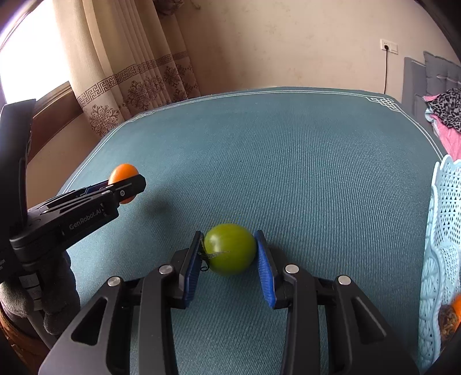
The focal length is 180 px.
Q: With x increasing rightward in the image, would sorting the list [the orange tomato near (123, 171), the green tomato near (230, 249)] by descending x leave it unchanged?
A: no
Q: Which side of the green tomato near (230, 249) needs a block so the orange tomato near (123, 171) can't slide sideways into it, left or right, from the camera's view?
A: left
